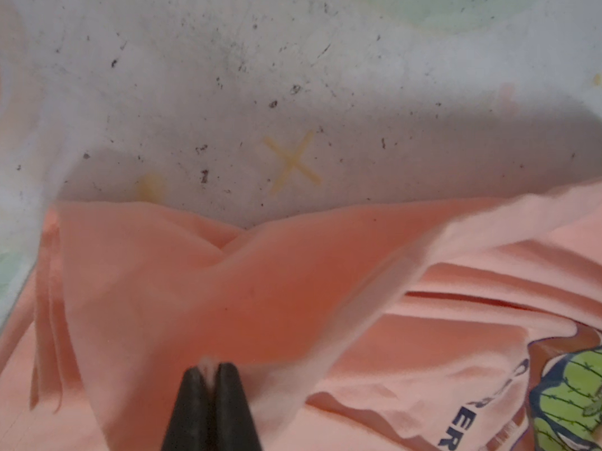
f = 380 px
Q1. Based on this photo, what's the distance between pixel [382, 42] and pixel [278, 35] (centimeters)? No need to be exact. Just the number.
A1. 5

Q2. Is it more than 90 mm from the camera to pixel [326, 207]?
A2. Yep.

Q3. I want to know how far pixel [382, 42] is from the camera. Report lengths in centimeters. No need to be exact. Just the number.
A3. 17

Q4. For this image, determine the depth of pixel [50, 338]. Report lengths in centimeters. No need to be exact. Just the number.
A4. 13

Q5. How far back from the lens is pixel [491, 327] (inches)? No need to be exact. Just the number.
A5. 9

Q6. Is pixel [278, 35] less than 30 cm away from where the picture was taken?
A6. Yep.

